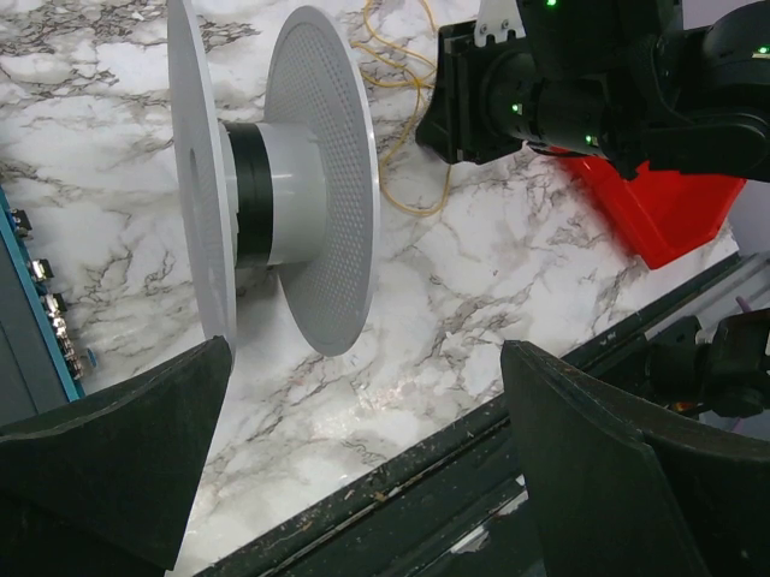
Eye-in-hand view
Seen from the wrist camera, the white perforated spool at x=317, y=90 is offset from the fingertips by 3.1 cm to the left.
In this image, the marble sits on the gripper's right.
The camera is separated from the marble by 48.1 cm.
